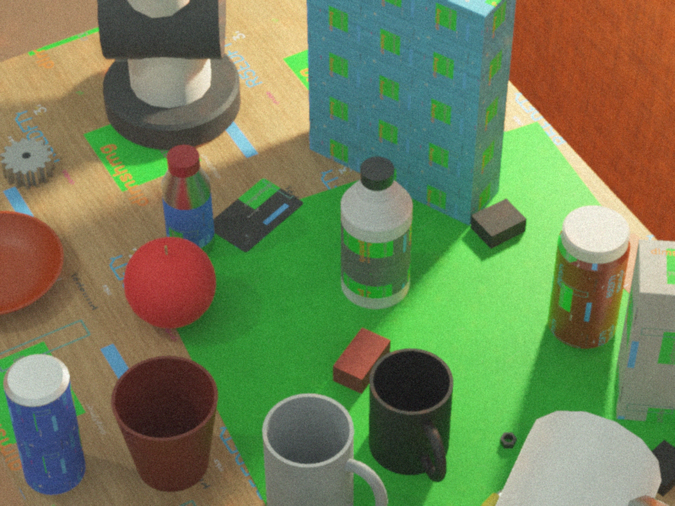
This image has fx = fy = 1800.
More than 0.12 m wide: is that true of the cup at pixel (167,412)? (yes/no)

no

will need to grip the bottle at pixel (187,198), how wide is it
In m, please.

~0.04 m

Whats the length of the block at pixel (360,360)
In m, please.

~0.06 m

